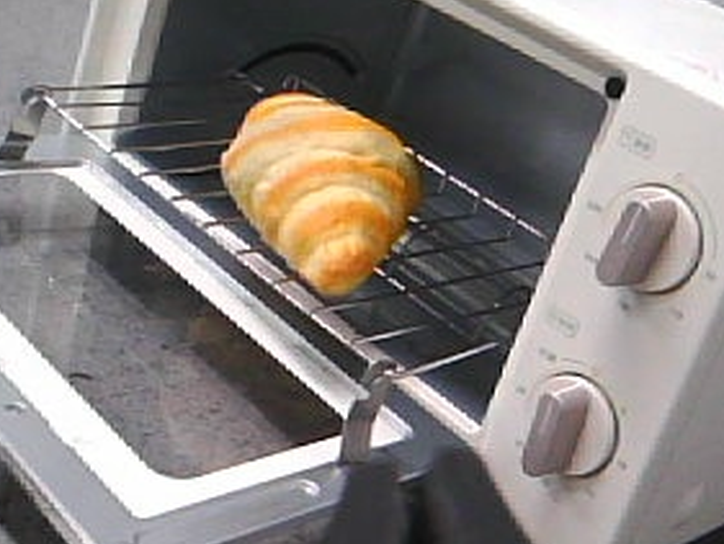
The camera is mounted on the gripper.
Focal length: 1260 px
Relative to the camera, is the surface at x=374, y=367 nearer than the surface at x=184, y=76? Yes.
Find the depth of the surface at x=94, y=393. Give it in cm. 51.4 cm.
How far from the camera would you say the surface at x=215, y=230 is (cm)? 59.6 cm.
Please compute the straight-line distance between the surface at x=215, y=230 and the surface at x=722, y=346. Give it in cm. 26.4 cm.
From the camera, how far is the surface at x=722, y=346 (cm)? 41.7 cm.
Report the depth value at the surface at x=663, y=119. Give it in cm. 41.3 cm.
